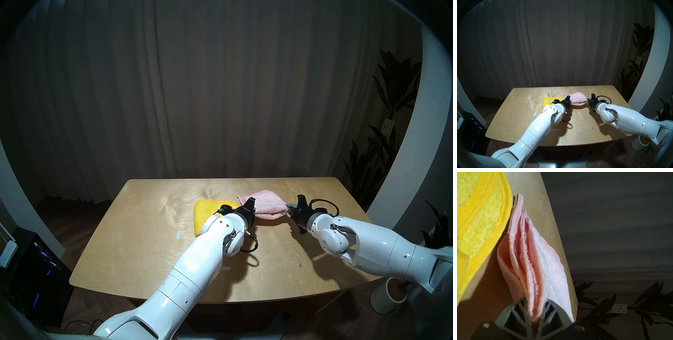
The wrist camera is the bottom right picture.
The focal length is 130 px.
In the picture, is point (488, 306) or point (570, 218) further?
point (570, 218)

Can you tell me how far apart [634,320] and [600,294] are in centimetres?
42.0

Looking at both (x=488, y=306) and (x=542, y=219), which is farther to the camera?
(x=542, y=219)

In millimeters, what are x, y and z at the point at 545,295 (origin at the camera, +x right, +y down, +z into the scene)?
(-15, 34, 112)

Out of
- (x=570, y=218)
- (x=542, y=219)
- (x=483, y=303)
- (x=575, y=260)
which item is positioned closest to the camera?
(x=483, y=303)

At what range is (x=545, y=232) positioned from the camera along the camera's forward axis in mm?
303

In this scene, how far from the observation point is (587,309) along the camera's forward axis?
3.854ft

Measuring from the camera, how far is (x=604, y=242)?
40.64 inches

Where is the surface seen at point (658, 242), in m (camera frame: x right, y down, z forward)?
(0.675, -0.096, 0.971)

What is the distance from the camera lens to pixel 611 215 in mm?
898

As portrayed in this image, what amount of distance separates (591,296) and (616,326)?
0.314 m

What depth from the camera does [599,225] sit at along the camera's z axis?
0.952 meters

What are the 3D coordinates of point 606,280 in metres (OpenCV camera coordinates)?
(0.394, 0.224, 1.296)

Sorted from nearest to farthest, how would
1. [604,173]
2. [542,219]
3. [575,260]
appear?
[542,219] < [604,173] < [575,260]

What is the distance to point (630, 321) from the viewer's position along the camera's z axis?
1.087m

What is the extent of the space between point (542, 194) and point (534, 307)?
0.883 feet

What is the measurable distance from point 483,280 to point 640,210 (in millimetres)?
961

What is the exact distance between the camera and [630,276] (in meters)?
1.222

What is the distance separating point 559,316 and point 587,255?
1.065m

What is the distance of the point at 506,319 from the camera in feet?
0.268

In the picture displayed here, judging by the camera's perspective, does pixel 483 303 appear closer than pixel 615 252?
Yes

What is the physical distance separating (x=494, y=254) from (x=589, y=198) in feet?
2.691

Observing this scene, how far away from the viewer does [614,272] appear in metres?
1.220
